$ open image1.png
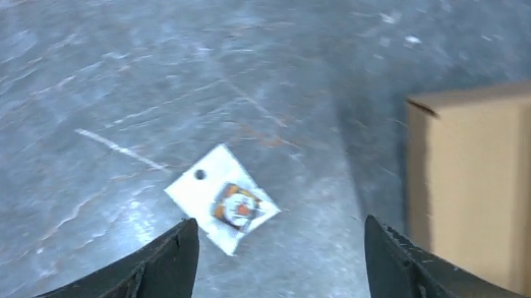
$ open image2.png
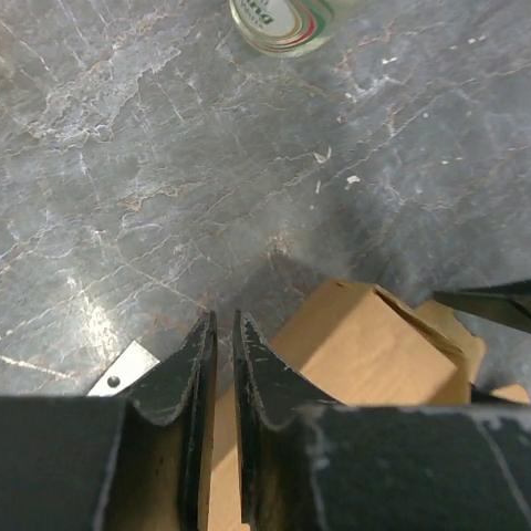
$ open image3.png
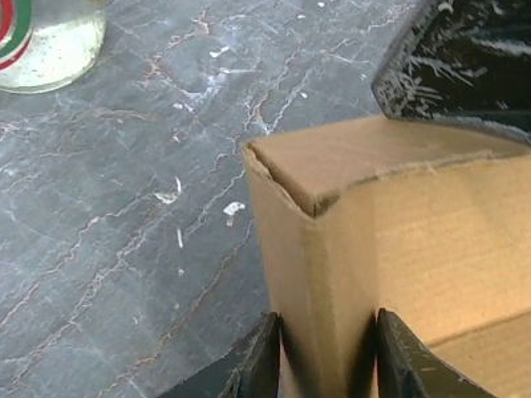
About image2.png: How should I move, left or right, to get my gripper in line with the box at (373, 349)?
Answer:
right
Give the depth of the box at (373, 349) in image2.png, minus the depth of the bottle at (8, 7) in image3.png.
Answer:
3.1 centimeters
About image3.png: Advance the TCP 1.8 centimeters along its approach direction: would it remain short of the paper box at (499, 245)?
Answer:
yes
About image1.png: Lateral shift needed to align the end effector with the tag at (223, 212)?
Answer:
4.3 centimeters to the left
